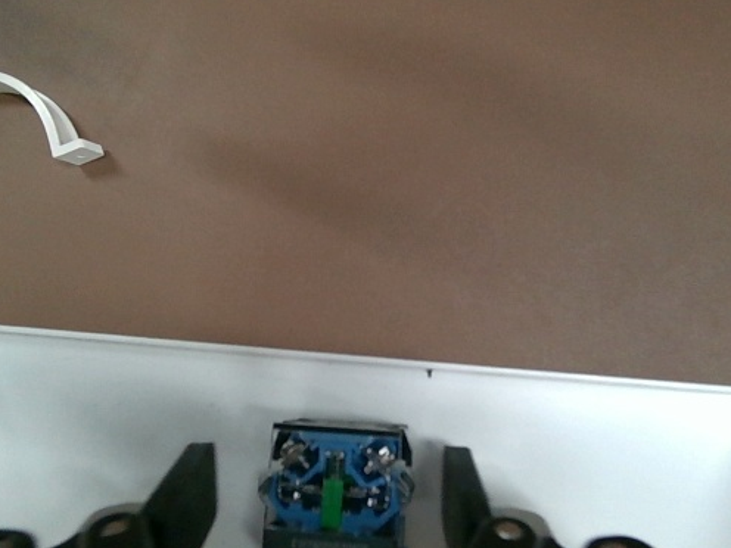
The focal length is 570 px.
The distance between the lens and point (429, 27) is 0.403 m.
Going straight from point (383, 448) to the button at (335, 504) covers 0.018 m.
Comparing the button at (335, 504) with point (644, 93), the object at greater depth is point (644, 93).
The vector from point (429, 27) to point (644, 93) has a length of 0.155 m.
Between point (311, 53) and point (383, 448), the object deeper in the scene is point (311, 53).
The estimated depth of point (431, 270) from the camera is 0.382 m.
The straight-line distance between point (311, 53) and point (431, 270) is 0.181 m.
